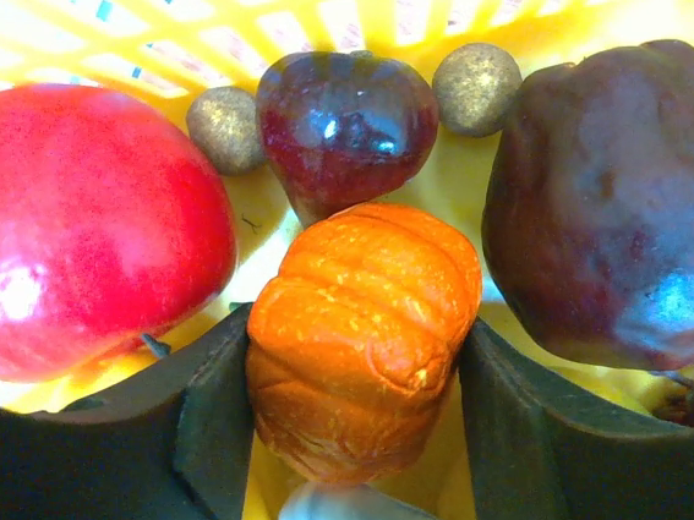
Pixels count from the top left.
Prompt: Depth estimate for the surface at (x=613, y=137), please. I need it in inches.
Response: Roughly 4.0 in

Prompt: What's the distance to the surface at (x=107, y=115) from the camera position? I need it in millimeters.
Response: Roughly 114 mm

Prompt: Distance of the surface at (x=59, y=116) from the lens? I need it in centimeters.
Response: Roughly 10.8 cm

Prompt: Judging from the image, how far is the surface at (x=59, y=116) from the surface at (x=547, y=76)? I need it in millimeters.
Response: Roughly 116 mm

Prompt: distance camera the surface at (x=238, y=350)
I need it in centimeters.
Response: Roughly 10.9 cm

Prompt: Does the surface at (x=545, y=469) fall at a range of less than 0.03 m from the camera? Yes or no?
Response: No

